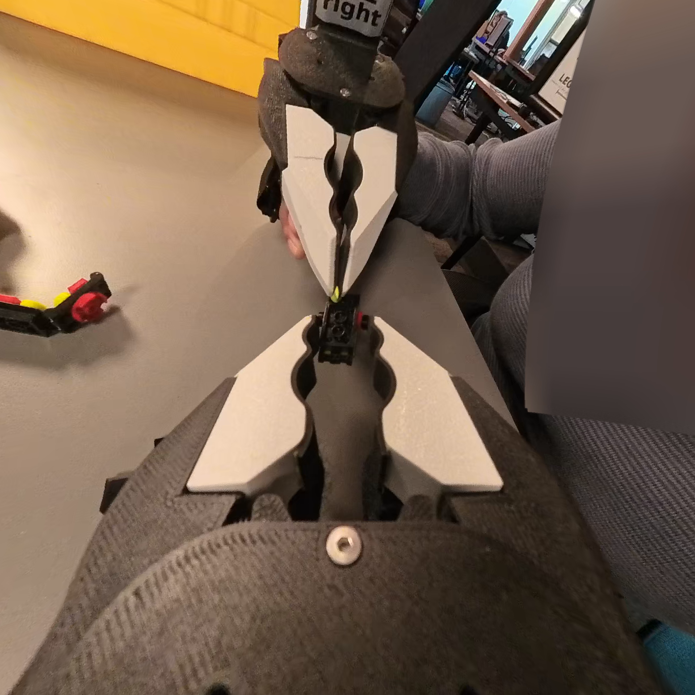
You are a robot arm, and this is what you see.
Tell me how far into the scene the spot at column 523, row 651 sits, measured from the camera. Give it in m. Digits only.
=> 0.040
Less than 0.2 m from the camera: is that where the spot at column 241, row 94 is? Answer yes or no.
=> no
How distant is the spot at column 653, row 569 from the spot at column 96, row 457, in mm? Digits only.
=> 307
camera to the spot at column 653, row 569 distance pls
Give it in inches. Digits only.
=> 7.0
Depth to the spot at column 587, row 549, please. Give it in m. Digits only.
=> 0.054
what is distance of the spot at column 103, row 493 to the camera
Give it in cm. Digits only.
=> 10.9
